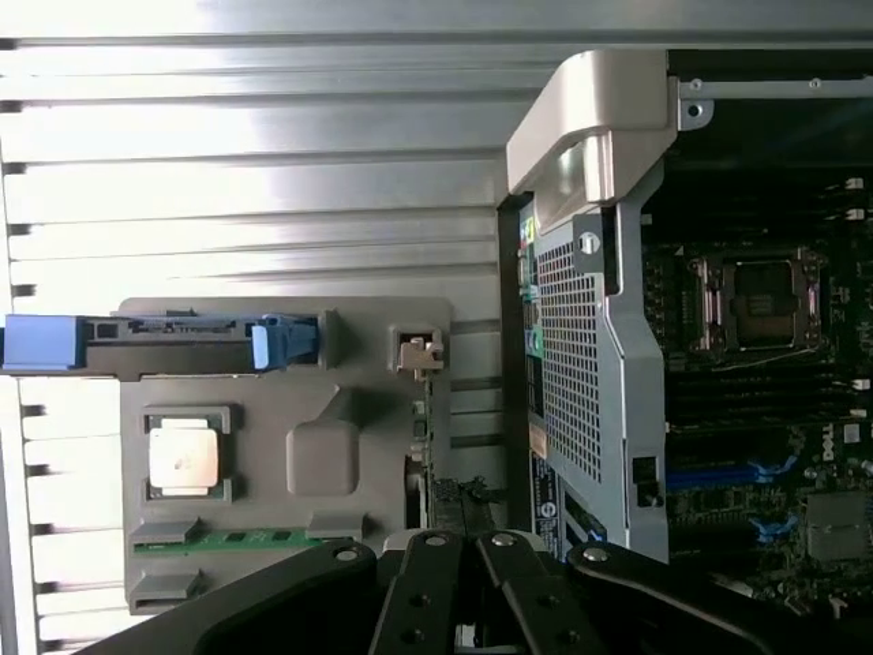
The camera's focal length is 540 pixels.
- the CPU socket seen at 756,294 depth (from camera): 365 millimeters.
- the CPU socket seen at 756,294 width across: 86 millimeters.
